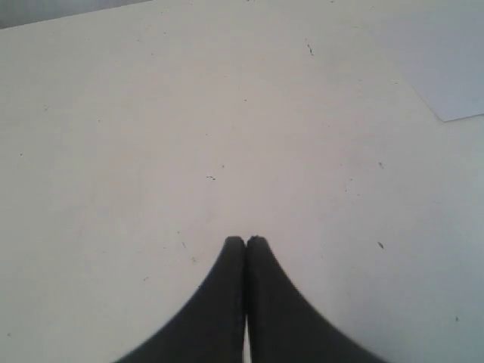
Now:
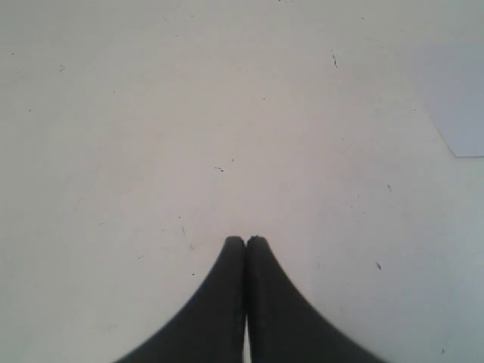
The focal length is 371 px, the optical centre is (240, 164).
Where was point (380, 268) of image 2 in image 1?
[381, 246]
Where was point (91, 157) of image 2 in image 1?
[86, 188]
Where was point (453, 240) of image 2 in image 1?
[451, 207]
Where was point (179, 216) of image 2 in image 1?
[177, 231]
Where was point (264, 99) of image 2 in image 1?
[246, 100]
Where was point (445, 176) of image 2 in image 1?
[434, 144]
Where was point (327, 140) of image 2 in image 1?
[313, 129]
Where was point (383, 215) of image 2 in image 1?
[378, 193]
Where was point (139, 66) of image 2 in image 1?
[121, 91]
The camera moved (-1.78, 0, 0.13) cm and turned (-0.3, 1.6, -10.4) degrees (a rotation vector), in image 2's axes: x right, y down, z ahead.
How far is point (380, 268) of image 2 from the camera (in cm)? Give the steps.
In image 1: (381, 246)
Lens distortion: small
Corrected for the turn = (381, 246) rotated by (0.3, -1.6, 10.4) degrees = (352, 266)
Disparity in x = 352 - 380 = -28 px
Pixels from centre = 352 - 240 = 112 px
Depth = (focal length · move right - pixels from centre · move ahead) / disparity = (371 · (-1.78) - 112 · 0.13) / (-28) = (-660.38 - 14.56) / (-28) = -674.94 / (-28) = 24.1 cm
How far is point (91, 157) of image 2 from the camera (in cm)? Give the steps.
In image 1: (86, 188)
Lens distortion: small
Corrected for the turn = (86, 188) rotated by (0.3, -1.6, 10.4) degrees = (72, 157)
Disparity in x = 72 - 91 = -19 px
Pixels from centre = 72 - 240 = -168 px
Depth = (focal length · move right - pixels from centre · move ahead) / disparity = (371 · (-1.78) - (-168) · 0.13) / (-19) = (-660.38 - (-21.84)) / (-19) = -638.54 / (-19) = 33.6 cm
